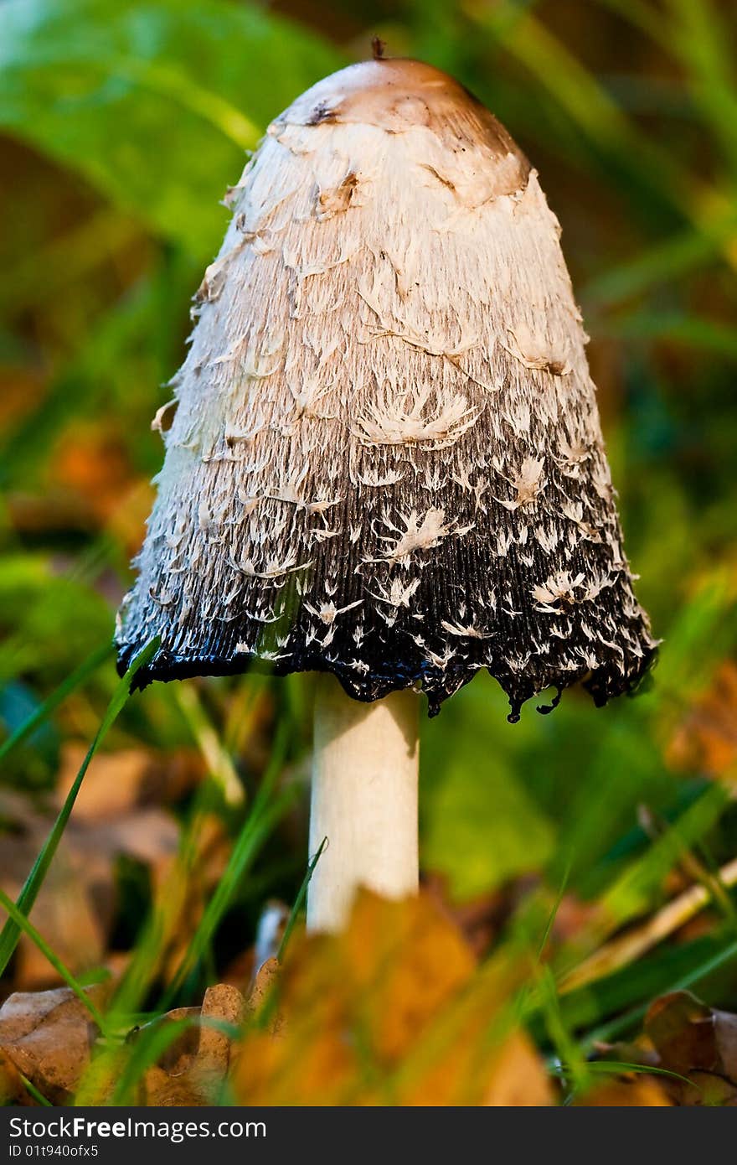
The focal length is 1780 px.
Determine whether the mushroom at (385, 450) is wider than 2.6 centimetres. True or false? True
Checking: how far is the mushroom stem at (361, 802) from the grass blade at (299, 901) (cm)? Around 3.6 centimetres
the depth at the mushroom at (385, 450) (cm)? Around 22.8 centimetres
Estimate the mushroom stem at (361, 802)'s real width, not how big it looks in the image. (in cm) Around 1.5 centimetres
